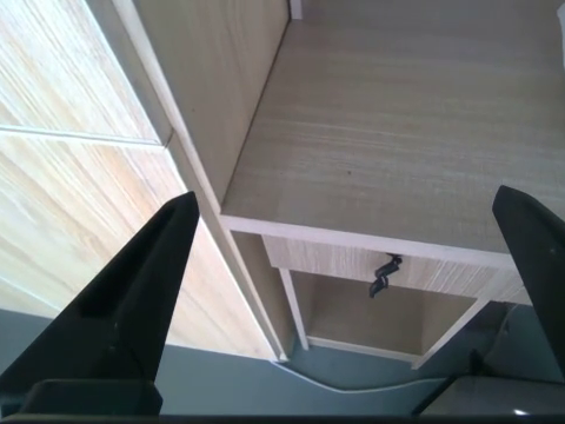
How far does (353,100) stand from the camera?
44.6 centimetres

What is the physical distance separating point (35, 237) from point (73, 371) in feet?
1.579

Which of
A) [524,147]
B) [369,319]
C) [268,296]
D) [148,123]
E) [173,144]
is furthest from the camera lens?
[369,319]

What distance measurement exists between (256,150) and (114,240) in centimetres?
19.0

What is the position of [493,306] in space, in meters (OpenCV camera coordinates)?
(0.572, 0.256, 0.987)

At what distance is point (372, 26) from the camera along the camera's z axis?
0.520 metres

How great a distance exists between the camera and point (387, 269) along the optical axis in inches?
15.14

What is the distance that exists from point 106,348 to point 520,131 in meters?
0.456

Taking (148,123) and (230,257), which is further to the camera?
(230,257)

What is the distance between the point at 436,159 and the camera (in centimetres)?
39.2

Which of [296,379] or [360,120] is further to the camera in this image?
[296,379]

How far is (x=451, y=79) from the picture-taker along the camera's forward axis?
0.455 m

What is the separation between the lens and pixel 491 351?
92.7 cm

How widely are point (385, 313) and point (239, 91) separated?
26.99 inches

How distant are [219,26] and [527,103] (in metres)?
0.352

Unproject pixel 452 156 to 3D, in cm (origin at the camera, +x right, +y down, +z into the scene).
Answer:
(18.0, -5.9, 39.2)

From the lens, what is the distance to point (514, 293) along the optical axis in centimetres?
42.7

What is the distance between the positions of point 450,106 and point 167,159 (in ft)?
1.055

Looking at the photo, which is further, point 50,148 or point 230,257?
point 230,257

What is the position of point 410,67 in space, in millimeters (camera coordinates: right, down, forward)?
(161, -181, 470)

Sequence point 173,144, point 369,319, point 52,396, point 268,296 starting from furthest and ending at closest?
point 369,319, point 268,296, point 173,144, point 52,396

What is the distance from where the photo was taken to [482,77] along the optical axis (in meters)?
0.453

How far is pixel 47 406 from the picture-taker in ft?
0.208
